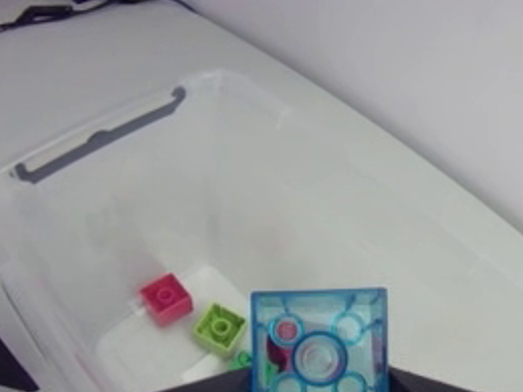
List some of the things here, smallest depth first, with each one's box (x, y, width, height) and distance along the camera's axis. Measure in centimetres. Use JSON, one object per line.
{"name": "red toy block", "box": [139, 275, 55, 50], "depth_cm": 34.6}
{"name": "green toy block", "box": [194, 303, 52, 55], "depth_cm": 34.9}

